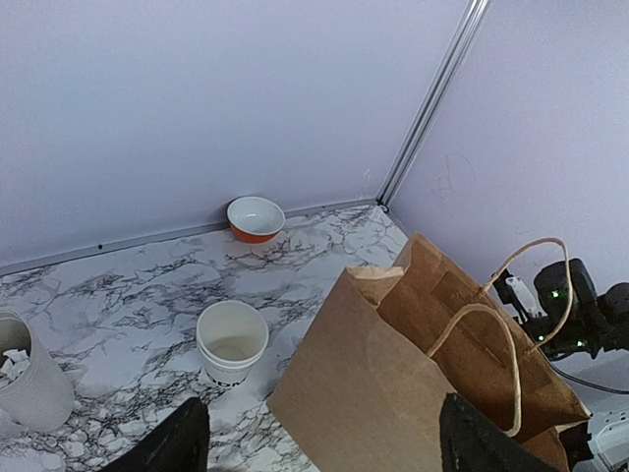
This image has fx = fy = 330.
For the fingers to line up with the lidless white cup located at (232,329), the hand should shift 12.0 cm to the left.
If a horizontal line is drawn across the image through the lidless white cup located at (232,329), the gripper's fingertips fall below it.
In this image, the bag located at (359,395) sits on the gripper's right.
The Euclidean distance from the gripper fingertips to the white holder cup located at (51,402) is 40.9 cm.
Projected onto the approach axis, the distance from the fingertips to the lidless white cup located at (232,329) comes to 27.4 cm.
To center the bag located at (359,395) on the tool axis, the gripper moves 3.3 cm to the right and 14.9 cm down.
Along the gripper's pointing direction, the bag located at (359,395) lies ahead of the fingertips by 12.8 cm.
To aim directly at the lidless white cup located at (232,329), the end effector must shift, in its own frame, down.
